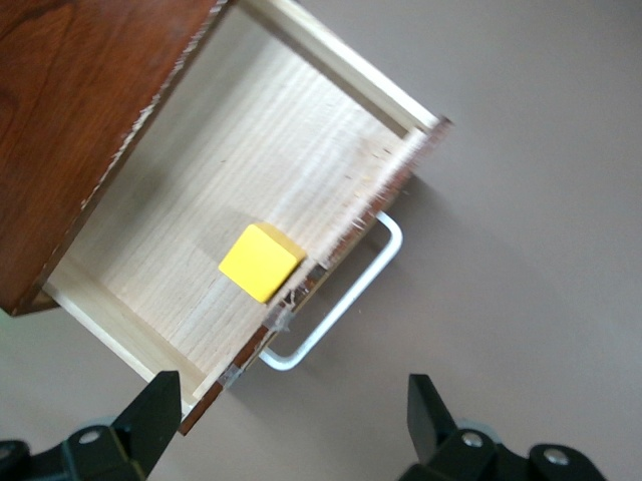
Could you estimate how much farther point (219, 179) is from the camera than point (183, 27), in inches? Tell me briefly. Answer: Around 3.7 inches, I think.
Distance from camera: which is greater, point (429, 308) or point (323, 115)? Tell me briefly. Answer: Point (429, 308).
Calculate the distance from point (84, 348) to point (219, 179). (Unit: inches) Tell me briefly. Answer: 13.9 inches or so.
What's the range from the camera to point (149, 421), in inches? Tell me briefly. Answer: Looks like 4.8 inches.
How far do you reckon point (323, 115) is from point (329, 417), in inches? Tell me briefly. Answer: Somewhere around 14.0 inches.
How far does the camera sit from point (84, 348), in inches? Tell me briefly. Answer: Approximately 21.0 inches.
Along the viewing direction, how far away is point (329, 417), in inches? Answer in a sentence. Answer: It's roughly 18.8 inches from the lens.
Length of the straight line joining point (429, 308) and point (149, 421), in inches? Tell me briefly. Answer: Approximately 14.8 inches.
